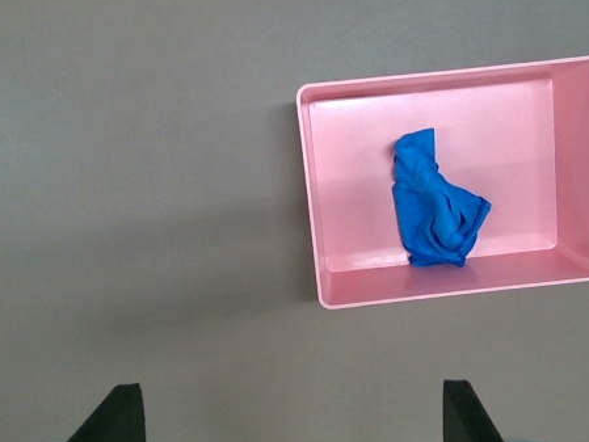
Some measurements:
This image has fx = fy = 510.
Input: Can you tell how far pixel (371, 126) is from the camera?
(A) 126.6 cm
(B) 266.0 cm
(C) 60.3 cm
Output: (C)
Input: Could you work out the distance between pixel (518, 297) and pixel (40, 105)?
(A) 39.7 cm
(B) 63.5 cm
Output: (B)
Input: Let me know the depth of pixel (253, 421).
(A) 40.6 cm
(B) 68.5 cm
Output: (B)
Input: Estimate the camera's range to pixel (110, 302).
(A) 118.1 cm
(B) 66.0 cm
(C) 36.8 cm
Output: (B)
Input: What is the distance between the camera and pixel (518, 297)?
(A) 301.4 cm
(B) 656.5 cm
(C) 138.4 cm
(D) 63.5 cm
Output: (D)
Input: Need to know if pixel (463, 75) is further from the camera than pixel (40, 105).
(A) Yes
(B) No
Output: (B)
